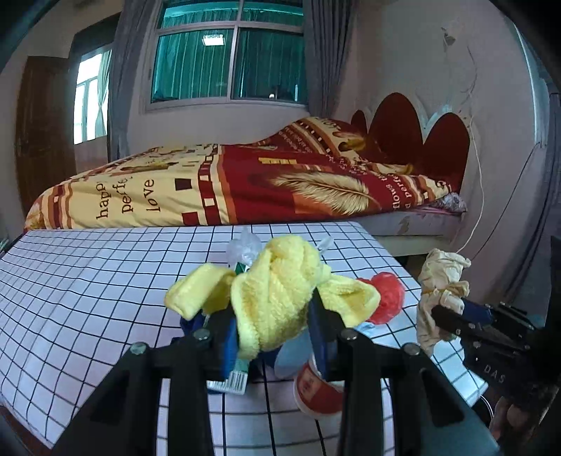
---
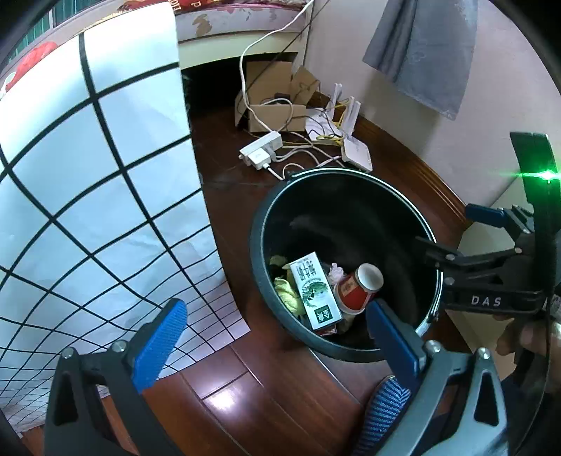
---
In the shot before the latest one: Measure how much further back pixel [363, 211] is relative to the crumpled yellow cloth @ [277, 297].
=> Roughly 49.9 cm.
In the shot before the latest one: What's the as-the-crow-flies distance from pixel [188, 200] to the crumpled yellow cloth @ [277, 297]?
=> Roughly 48.2 cm.
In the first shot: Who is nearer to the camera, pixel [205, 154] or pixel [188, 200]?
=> Pixel [188, 200].
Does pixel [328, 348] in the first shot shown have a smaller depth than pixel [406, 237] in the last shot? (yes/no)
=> Yes.
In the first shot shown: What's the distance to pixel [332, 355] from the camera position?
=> Roughly 6.7 cm.
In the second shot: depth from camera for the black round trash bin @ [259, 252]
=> Roughly 20.5 cm.
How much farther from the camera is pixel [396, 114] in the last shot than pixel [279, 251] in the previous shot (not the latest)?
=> 45.6 cm.
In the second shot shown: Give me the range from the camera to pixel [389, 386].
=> Roughly 31.6 cm.
